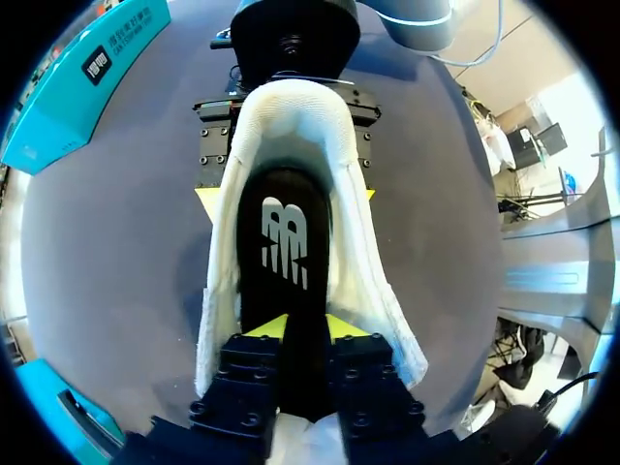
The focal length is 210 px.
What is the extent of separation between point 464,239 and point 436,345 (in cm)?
13.8

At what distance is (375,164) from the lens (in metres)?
0.193

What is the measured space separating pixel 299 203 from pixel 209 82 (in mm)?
203

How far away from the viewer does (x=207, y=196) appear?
0.381ft

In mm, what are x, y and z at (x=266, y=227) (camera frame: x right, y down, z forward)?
(-25, -6, 122)

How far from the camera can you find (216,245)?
0.080m

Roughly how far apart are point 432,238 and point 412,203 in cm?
4.6

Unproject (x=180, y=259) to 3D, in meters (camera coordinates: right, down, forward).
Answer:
(-0.111, 0.019, 0.153)

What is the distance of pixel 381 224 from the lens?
0.615ft

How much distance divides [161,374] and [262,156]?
0.227 meters

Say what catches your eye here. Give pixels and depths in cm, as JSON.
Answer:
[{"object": "black insole", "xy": [286, 233], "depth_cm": 12.4}]

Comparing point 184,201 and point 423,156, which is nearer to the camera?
point 184,201

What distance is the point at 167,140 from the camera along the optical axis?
0.516 ft

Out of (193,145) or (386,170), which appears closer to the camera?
(193,145)

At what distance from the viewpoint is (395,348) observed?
0.244ft

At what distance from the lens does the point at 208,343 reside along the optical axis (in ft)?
0.226

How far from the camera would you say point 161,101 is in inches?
6.20

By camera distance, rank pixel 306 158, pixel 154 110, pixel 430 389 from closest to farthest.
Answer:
pixel 306 158 < pixel 154 110 < pixel 430 389
